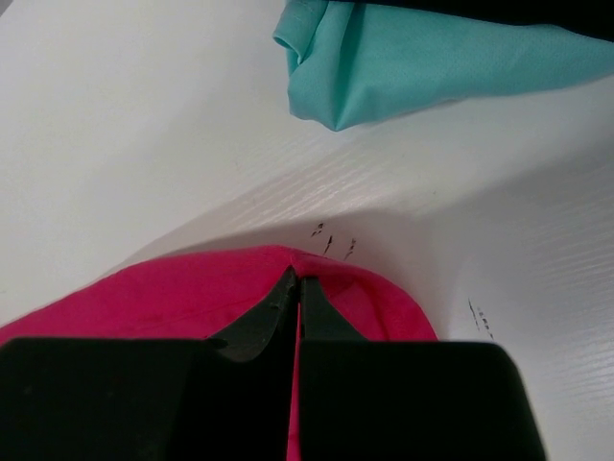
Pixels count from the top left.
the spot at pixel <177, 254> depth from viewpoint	10.5 inches.
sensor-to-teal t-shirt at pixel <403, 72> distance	6.1 inches.
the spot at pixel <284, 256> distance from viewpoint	8.8 inches.
